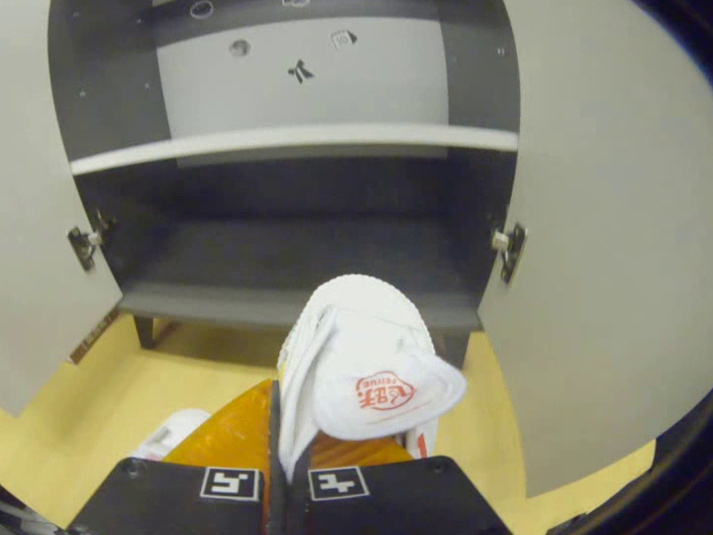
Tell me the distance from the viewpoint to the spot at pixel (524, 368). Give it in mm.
Depth: 236 millimeters.
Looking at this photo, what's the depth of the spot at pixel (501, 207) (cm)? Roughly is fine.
Maybe 29 centimeters.
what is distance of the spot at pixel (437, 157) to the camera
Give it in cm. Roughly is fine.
Roughly 49 centimeters from the viewpoint.
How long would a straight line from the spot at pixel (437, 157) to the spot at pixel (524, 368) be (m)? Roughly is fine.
Just about 0.39 meters.
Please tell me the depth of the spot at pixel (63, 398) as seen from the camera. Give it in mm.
The spot at pixel (63, 398) sits about 279 millimeters away.
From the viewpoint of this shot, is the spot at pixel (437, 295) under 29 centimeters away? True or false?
False.
